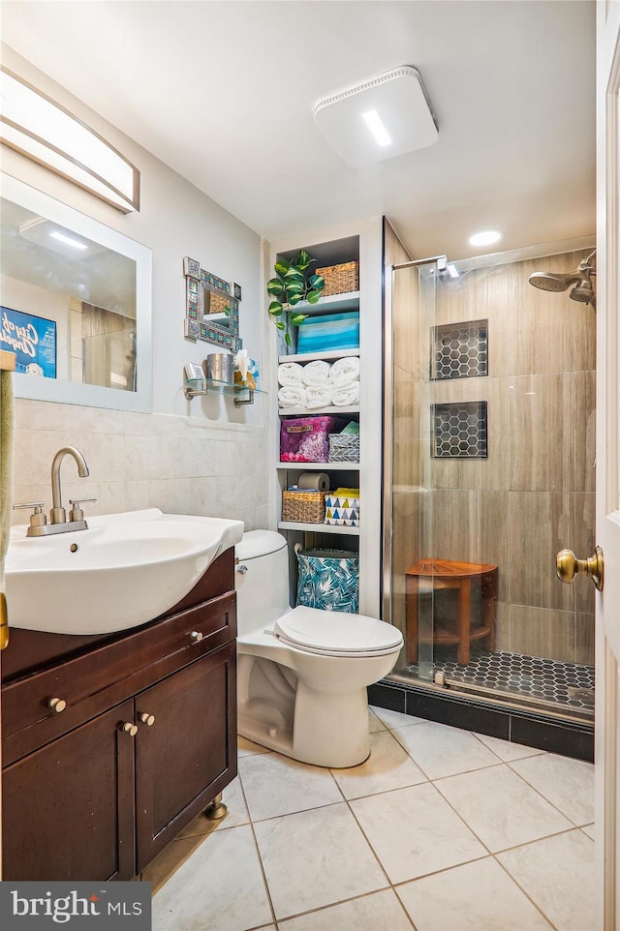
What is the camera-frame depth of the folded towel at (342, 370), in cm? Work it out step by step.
Edge pixels: (329, 372), (359, 372)
Physical size parallel to the image plane ≈ 14.5 cm
Apparent size = 359 - 329 = 30 px
Focal length ≈ 470 px
Depth = focal length × physical size / apparent size = 470 × 14.5 / 30 = 227.2 cm
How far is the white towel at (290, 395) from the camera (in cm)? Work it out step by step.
Edge pixels: (277, 398), (306, 398)
Physical size parallel to the image plane ≈ 14.4 cm
Apparent size = 306 - 277 = 29 px
Depth = focal length × physical size / apparent size = 470 × 14.4 / 29 = 233.4 cm
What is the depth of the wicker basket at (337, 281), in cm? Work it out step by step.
Edge pixels: (315, 273), (358, 264)
Physical size parallel to the image plane ≈ 21.6 cm
Apparent size = √((358 - 315)² + (273 - 264)²) = 44 px
Depth = focal length × physical size / apparent size = 470 × 21.6 / 44 = 230.7 cm
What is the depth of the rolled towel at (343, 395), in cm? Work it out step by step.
Edge pixels: (331, 394), (359, 394)
Physical size parallel to the image plane ≈ 13.6 cm
Apparent size = 359 - 331 = 28 px
Depth = focal length × physical size / apparent size = 470 × 13.6 / 28 = 228.3 cm
